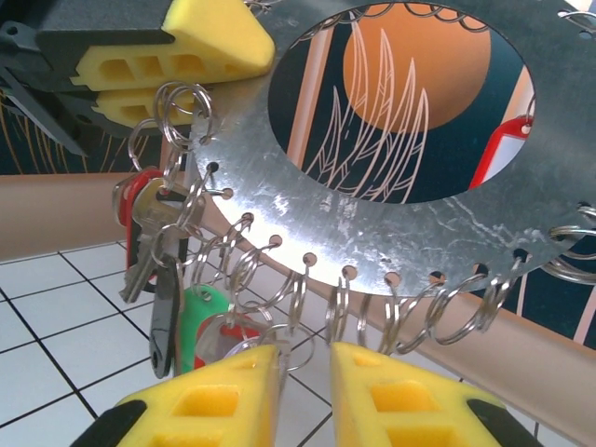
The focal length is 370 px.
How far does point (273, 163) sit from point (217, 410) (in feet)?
0.24

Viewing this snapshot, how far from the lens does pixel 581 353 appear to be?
1.561 ft

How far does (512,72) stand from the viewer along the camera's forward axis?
18.91 inches

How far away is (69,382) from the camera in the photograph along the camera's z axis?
385 mm

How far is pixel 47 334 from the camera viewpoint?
17.31 inches

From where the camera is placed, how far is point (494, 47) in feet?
1.60

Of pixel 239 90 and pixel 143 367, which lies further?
pixel 143 367

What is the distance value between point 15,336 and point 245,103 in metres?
0.47

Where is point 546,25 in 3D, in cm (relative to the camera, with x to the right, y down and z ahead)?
(8.3, -6.7, 12.2)

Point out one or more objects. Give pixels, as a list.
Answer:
- keyring [297, 301]

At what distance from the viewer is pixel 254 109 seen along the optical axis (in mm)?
125

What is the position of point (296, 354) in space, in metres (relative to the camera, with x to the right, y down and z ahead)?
(-0.002, 0.175, 0.506)

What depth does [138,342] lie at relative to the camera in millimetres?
461

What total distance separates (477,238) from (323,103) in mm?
602

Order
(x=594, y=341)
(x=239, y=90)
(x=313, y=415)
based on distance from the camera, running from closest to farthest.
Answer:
(x=239, y=90) → (x=313, y=415) → (x=594, y=341)

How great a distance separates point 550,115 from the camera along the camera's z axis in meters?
0.11

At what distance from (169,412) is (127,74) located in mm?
107

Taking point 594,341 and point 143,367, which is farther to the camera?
point 594,341
